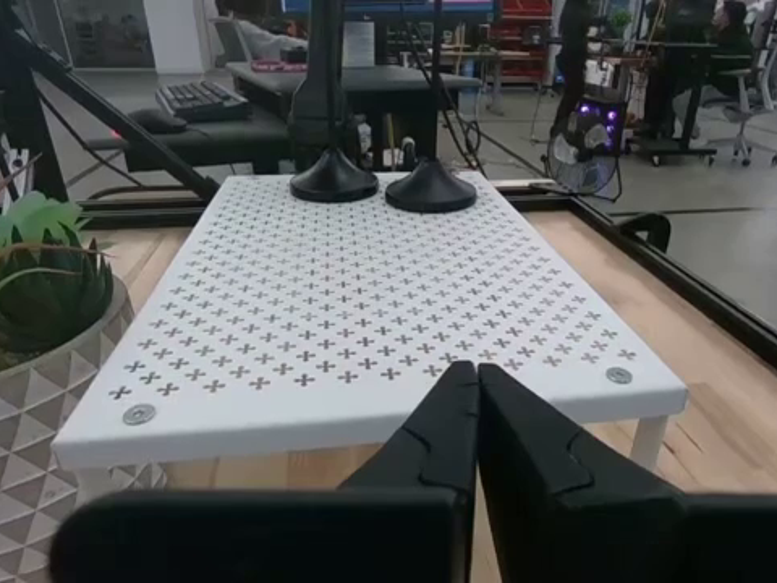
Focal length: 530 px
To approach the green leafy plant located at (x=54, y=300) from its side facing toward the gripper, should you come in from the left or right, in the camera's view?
Right.
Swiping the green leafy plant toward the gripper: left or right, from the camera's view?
Right.
